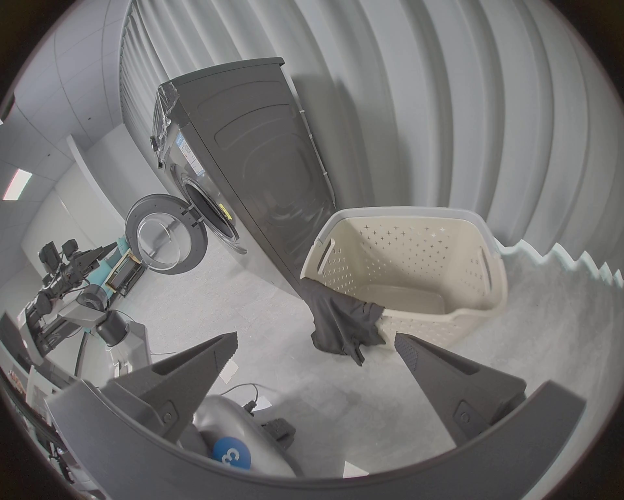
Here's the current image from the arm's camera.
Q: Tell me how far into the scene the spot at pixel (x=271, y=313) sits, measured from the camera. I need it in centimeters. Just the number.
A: 73.1
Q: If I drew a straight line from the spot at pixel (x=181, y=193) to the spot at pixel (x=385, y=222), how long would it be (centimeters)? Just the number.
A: 86.8
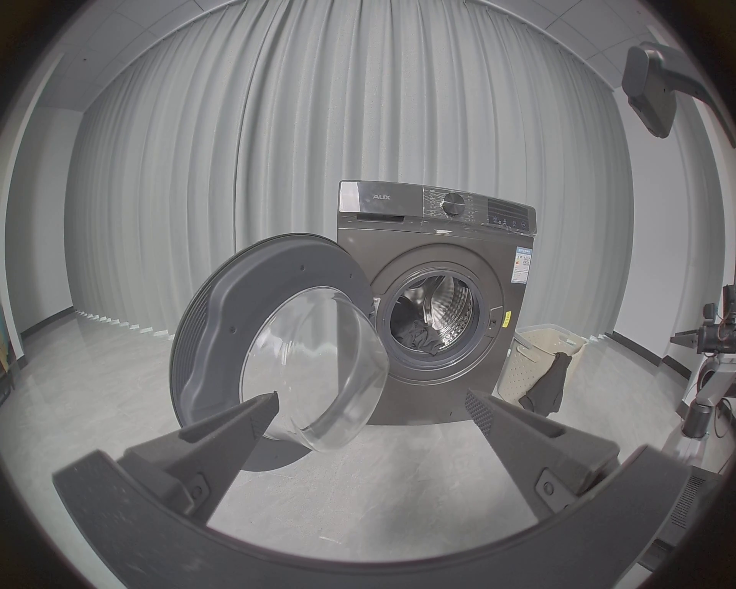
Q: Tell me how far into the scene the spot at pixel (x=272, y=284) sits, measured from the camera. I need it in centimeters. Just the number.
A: 24.3
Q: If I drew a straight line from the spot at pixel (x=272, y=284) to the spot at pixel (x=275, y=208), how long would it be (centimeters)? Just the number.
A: 90.1
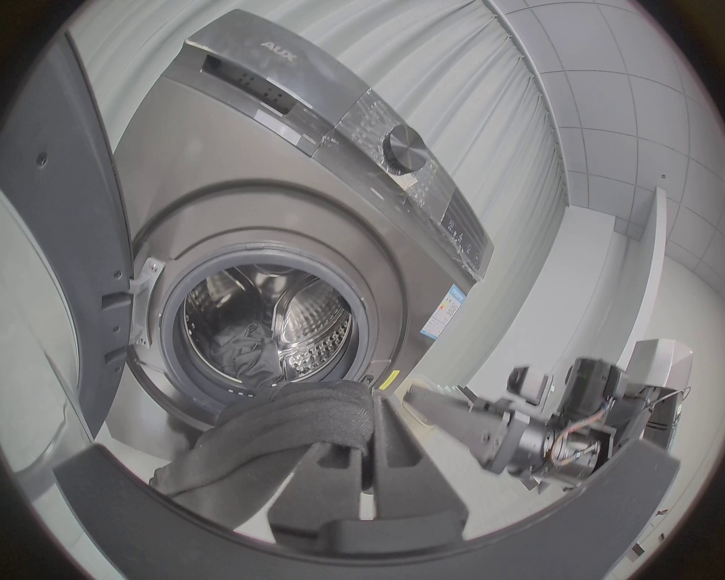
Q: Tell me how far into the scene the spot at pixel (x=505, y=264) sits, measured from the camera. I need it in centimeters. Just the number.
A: 138.7
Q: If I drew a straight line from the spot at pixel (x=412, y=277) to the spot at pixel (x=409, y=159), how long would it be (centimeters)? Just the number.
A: 16.6
